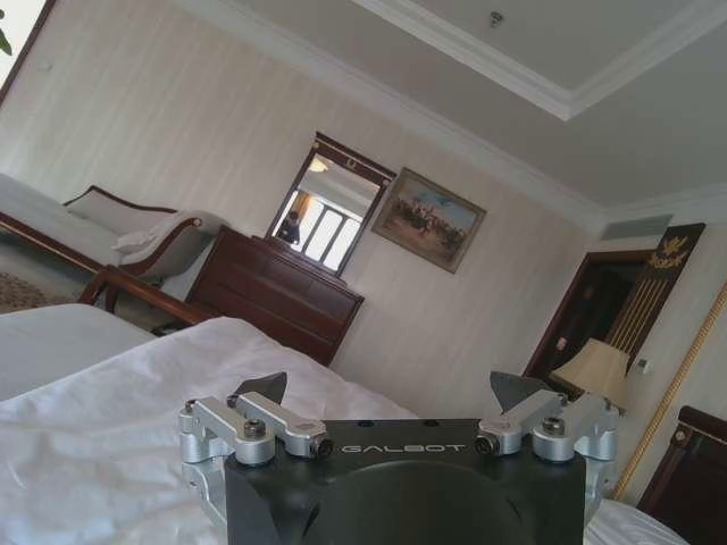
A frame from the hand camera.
**Question:** Is the gap between the camera and point 139,223 smaller than 24 ft? Yes or no?
**Answer:** yes

**Question:** Determine whether point 707,102 or point 372,161 is closer to the camera.
**Answer:** point 707,102

**Question:** closer to camera: point 183,268 or point 43,447?
**Answer:** point 43,447

**Question:** For this image, is point 56,136 less than 30 ft away from the camera? Yes or no?
**Answer:** yes

